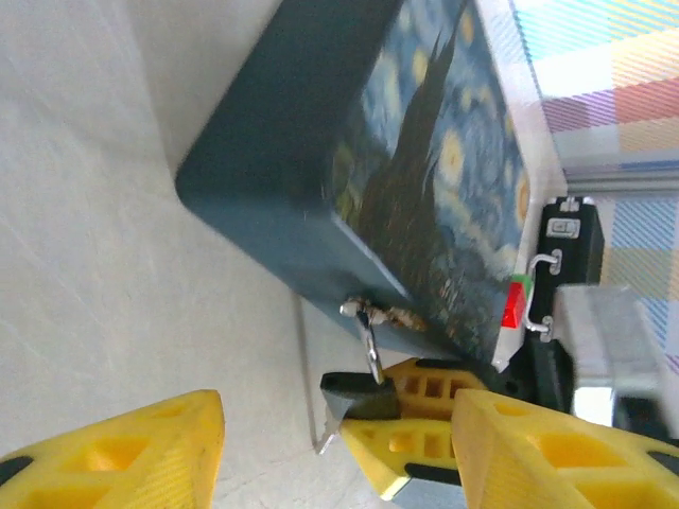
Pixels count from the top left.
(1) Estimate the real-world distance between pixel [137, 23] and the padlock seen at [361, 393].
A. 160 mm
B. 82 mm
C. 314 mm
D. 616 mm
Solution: A
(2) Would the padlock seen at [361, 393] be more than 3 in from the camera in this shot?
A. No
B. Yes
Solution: B
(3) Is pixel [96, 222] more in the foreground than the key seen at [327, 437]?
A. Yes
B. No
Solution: A
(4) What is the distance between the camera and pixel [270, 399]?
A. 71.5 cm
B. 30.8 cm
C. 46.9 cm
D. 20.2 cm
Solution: D
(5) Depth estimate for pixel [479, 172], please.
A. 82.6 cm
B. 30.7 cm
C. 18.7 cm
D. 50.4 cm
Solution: C
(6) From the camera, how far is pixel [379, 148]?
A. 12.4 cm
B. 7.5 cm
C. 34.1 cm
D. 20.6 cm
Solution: A
